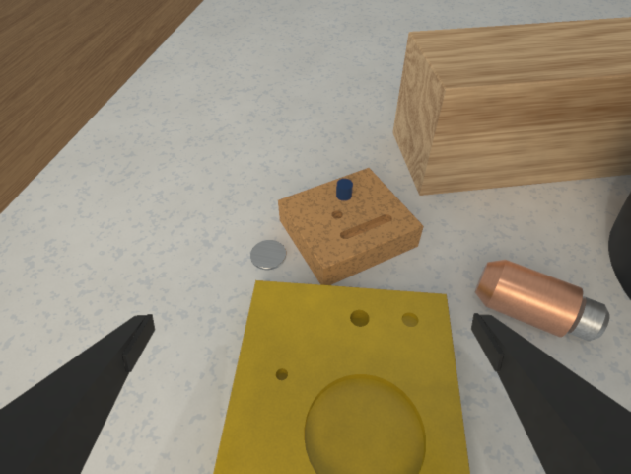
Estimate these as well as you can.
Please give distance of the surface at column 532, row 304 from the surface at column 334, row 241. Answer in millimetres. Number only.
98
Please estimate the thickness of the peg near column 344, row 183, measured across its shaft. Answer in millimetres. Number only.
9
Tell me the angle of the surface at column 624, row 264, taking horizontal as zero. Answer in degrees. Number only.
82
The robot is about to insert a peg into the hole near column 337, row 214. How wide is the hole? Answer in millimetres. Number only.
6
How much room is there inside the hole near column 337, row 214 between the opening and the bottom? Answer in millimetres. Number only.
5
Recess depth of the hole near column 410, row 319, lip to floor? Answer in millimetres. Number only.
3
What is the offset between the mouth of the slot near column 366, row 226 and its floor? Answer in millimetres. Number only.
4
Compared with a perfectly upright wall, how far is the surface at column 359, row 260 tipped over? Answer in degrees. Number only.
0
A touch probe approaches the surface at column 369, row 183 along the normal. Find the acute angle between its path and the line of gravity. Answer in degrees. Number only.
0
